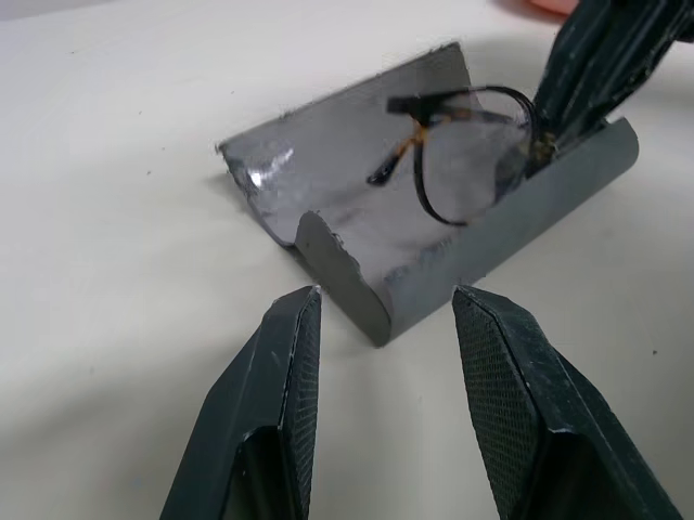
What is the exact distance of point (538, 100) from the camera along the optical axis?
0.515ft

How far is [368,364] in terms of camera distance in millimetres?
140

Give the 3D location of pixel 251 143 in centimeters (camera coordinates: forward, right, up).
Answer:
(20.3, -4.6, 5.7)

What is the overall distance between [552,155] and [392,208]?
0.067m

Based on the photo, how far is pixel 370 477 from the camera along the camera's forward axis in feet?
0.363

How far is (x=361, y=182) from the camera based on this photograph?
202mm

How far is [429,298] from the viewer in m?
0.145

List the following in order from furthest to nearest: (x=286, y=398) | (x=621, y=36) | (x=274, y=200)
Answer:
(x=274, y=200)
(x=621, y=36)
(x=286, y=398)

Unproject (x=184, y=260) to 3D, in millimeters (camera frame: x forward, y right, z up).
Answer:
(172, -66, 1)

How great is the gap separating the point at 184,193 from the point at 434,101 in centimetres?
13.9

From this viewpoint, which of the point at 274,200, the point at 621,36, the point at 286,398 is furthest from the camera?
the point at 274,200

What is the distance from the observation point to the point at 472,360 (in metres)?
0.095

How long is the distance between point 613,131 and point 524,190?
0.200ft

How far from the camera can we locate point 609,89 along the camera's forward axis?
14.4cm

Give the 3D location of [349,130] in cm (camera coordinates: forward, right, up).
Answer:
(22.4, 0.1, 7.0)

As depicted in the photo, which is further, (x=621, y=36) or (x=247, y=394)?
(x=621, y=36)

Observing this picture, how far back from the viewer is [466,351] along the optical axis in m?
0.106

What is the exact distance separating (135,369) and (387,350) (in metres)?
0.083

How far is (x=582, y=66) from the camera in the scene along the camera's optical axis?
14.4 centimetres

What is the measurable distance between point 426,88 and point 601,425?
0.206 m

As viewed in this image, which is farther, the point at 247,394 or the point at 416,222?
the point at 416,222

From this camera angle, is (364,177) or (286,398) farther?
(364,177)

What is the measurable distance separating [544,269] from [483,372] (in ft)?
0.325
